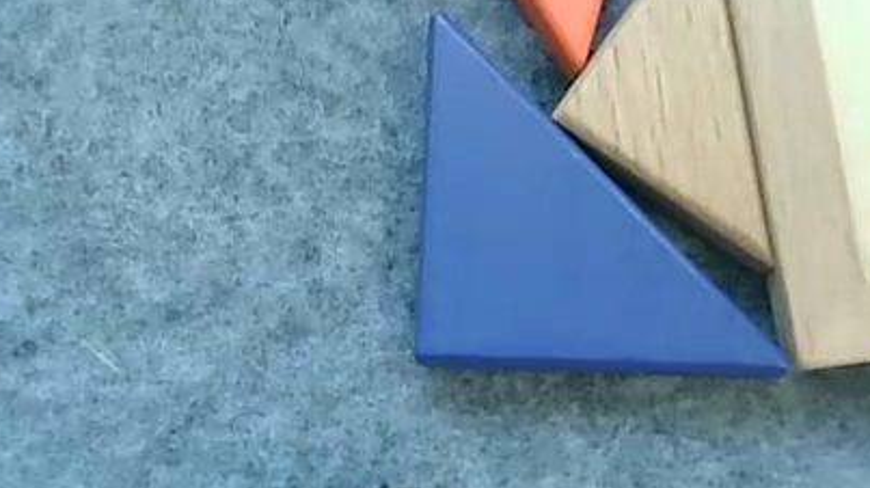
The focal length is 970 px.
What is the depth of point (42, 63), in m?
0.137
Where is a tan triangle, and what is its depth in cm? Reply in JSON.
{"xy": [657, 106], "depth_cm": 12.1}
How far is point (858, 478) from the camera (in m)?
0.125
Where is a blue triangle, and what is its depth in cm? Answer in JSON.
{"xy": [547, 275], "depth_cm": 12.0}
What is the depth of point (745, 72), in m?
0.120
